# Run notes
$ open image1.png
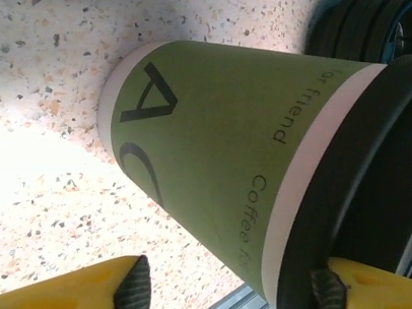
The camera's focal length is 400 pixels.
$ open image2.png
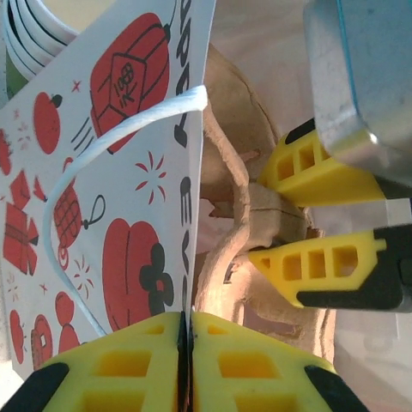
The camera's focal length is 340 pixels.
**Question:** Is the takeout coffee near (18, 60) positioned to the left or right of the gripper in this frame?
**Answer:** Left

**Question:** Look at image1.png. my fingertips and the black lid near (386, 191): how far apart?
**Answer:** 41 mm

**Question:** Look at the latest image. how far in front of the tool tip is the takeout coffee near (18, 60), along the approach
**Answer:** 174 mm

